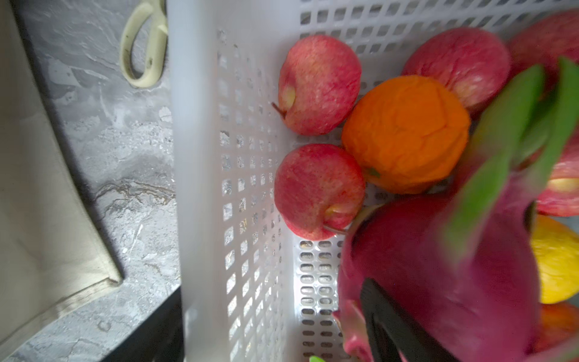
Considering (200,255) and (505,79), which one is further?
(505,79)

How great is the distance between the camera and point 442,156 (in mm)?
106

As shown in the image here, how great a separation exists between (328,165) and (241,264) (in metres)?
0.07

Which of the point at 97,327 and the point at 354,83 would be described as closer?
the point at 354,83

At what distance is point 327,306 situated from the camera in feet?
0.59

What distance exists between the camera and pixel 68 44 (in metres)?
0.19

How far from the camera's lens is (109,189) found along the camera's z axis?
0.19 m

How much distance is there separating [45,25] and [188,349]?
0.29 meters

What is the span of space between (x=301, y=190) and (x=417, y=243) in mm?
60

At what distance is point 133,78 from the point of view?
181mm

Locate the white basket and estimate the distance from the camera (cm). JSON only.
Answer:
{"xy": [200, 157], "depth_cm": 8.1}

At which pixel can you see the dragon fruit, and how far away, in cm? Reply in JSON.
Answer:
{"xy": [438, 266], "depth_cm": 8.8}

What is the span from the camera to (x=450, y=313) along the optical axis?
0.08 meters

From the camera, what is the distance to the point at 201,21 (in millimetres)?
76

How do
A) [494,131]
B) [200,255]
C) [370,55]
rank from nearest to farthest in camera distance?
[200,255], [494,131], [370,55]

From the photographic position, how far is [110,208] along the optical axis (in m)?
0.20

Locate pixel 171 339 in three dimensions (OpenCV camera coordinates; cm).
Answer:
(-4.0, 5.6, 7.4)

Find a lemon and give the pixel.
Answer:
(557,260)

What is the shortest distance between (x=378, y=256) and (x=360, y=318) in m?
0.03

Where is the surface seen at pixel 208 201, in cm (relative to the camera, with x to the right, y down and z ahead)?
(-2.9, 1.0, 8.2)
